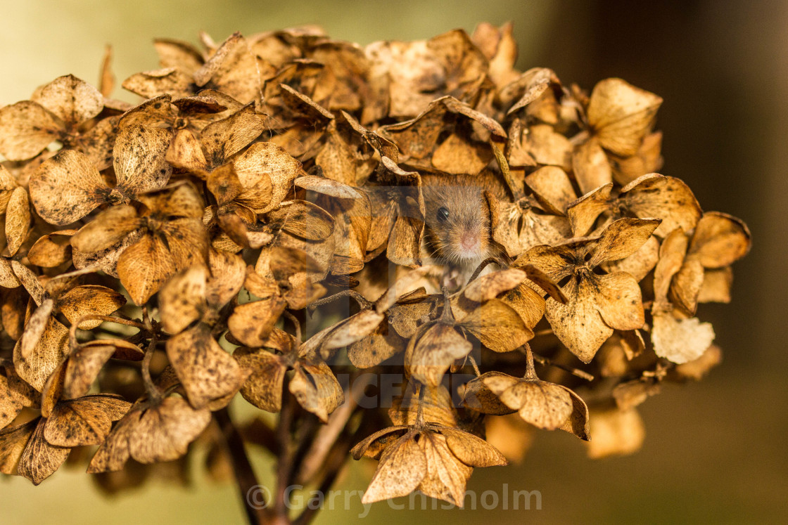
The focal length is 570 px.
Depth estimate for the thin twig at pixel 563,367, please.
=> Somewhere near 4.7 inches.
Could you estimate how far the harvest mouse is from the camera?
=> Maybe 4.3 inches.
